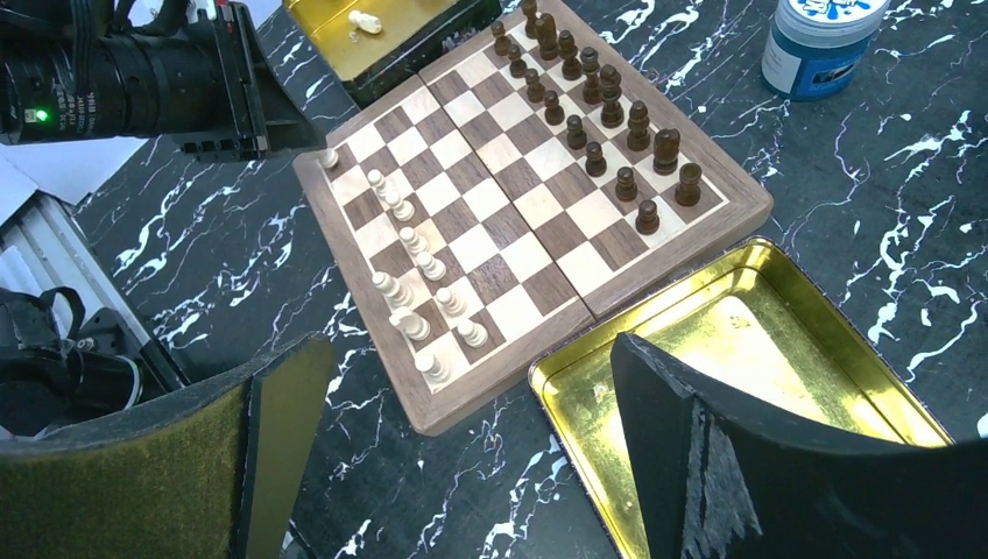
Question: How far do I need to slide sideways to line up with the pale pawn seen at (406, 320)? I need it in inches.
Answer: Just about 2.0 inches to the left.

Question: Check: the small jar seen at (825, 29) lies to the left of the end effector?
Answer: No.

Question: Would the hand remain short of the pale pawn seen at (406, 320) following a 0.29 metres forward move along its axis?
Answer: No.

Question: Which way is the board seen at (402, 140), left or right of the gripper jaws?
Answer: Looks like left.

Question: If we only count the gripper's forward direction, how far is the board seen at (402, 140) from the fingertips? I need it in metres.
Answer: 0.297 metres more.

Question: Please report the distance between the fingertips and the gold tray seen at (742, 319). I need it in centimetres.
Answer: 24.7 centimetres away.

